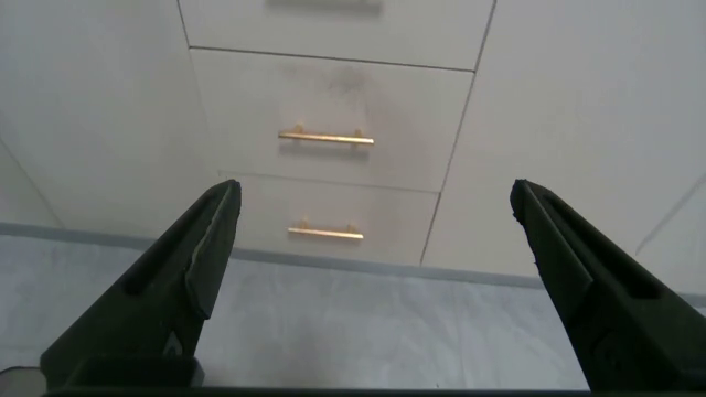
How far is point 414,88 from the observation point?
0.514 m

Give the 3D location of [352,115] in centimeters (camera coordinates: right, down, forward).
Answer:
(0.1, -12.5, 54.9)

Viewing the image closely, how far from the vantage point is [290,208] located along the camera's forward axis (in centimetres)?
70.8

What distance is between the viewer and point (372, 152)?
597 mm

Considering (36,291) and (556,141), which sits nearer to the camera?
(556,141)

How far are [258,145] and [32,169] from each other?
0.471 m

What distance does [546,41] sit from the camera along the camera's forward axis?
45.7cm

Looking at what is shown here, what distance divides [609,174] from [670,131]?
10.1 centimetres

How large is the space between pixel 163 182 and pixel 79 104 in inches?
7.14

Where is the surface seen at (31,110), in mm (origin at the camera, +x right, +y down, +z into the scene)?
(-527, -142, 586)

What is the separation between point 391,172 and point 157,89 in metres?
0.389

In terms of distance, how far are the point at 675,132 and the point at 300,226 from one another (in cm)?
65.1

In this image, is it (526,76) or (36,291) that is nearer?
(526,76)

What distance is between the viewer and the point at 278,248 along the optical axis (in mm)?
807

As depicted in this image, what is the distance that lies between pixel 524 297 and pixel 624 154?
37.2cm

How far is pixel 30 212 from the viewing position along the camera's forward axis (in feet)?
2.583

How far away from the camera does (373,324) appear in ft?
2.450

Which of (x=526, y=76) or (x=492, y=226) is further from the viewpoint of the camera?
(x=492, y=226)

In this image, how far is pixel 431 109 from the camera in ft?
1.756

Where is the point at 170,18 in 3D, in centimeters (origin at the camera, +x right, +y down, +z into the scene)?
(-23.4, -23.1, 46.0)

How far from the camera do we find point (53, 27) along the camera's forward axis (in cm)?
48.1
